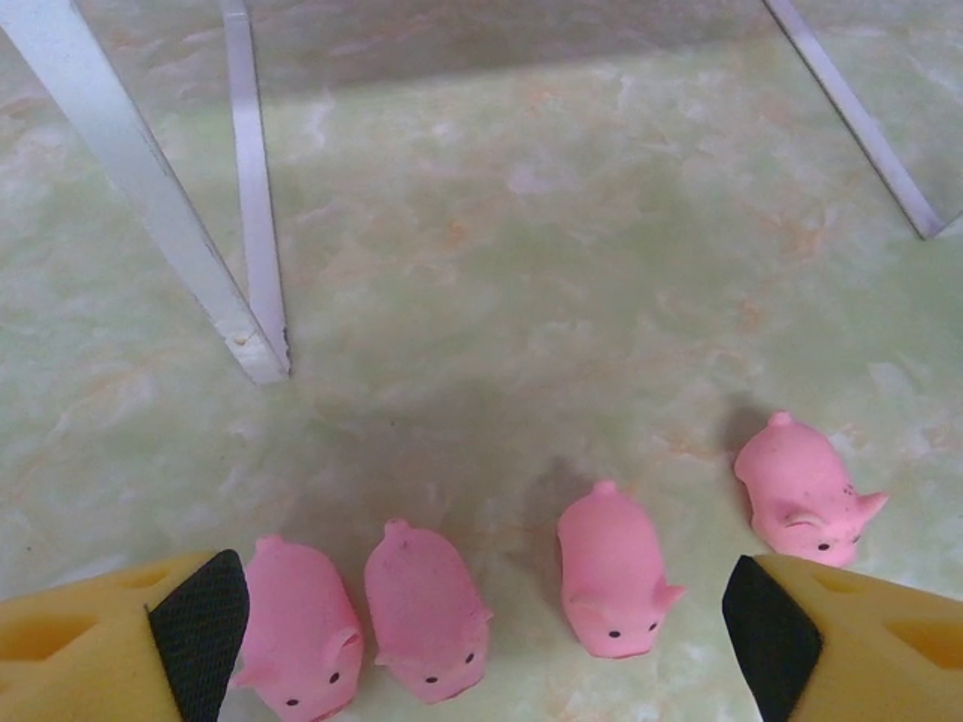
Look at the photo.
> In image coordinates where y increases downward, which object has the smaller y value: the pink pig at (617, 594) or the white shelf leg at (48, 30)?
the white shelf leg
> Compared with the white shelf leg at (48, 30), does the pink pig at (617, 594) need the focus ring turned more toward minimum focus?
no
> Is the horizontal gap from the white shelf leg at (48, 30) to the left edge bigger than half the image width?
no
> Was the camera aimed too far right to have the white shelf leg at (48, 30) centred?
yes
